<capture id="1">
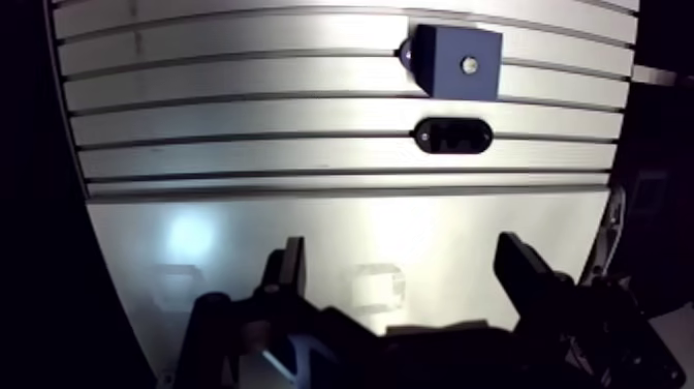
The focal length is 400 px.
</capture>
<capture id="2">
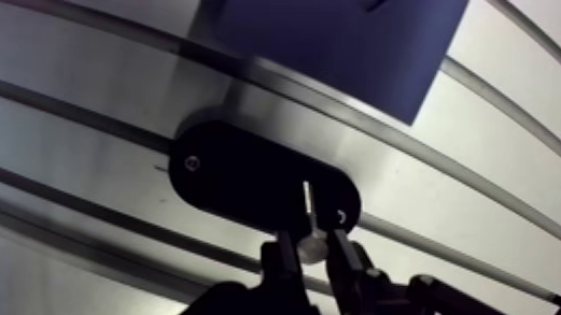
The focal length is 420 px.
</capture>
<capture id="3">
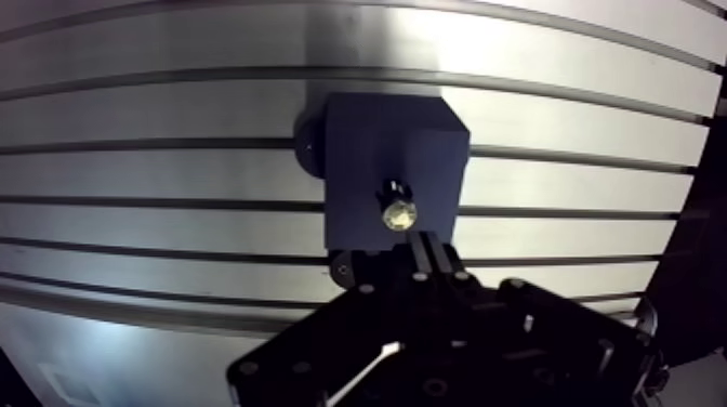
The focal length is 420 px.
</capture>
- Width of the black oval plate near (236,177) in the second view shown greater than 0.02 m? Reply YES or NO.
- YES.
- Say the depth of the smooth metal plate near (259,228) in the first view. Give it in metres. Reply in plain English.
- Somewhere near 0.519 m.
